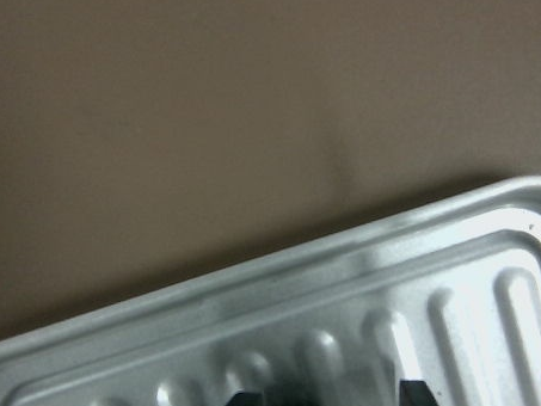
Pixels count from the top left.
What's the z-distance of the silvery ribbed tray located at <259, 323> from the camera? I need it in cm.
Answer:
15.6cm
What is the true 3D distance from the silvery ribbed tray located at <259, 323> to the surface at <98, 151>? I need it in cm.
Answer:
6.6cm
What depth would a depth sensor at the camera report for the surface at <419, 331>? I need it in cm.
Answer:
15.8cm
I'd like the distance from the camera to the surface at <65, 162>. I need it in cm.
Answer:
15.6cm
